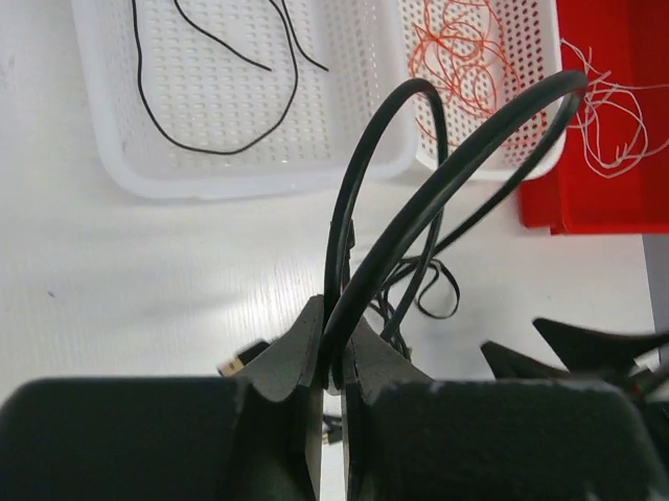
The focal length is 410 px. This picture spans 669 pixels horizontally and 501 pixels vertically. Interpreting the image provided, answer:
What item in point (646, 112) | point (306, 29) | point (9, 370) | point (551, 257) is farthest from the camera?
point (646, 112)

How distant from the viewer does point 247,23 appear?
43.0 centimetres

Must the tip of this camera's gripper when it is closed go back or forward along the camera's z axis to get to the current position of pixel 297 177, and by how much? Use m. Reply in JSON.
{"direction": "forward", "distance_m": 0.190}

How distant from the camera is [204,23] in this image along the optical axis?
16.30 inches

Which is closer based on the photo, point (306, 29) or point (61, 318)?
point (61, 318)

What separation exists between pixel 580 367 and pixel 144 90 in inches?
19.97

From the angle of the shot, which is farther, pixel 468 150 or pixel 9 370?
pixel 9 370

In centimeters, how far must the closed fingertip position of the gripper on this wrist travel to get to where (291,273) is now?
29.4

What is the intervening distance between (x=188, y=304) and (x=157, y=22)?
0.911 ft

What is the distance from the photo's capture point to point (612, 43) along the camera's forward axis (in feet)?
2.13

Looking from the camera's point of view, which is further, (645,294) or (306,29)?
(645,294)

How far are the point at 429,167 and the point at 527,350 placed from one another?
30.8 cm

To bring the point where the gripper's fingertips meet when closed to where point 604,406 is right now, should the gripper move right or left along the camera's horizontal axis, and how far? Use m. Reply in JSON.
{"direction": "right", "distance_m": 0.023}

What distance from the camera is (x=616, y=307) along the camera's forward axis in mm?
623

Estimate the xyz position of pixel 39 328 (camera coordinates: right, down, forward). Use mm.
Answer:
(-260, 62, 354)

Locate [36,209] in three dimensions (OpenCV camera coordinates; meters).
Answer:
(-0.266, -0.042, 0.358)

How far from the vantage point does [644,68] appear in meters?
0.65

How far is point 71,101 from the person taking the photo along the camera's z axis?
0.37 metres

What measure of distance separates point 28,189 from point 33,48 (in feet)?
0.42

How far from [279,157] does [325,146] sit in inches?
2.16

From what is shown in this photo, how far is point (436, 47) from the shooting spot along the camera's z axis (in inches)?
20.60

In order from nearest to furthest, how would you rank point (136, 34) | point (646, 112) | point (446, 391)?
point (446, 391) < point (136, 34) < point (646, 112)

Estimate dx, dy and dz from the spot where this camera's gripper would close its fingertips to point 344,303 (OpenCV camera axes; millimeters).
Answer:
(3, -6, -53)

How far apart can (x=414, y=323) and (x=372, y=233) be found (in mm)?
119

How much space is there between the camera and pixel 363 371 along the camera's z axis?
0.263ft

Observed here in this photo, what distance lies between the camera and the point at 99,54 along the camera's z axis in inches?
11.57

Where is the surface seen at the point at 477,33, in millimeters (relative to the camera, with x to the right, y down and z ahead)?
(190, -302, 549)
